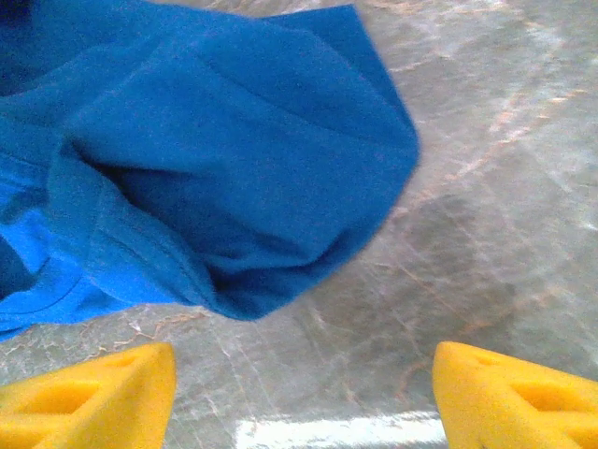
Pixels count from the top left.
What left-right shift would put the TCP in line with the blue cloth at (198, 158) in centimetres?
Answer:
3.9cm left
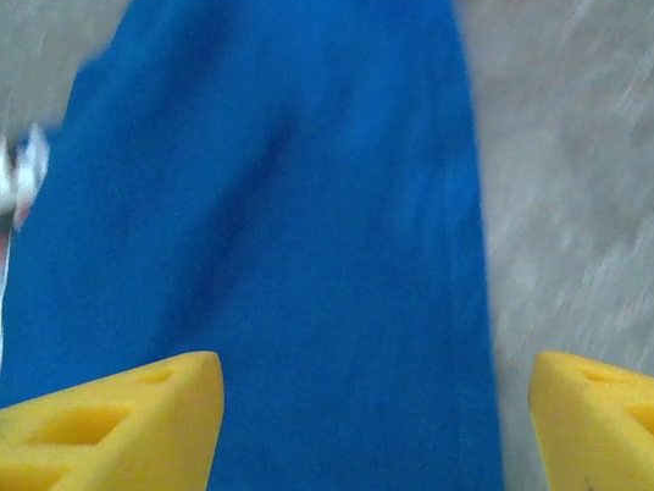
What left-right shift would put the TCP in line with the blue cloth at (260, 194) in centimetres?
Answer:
5.6cm left
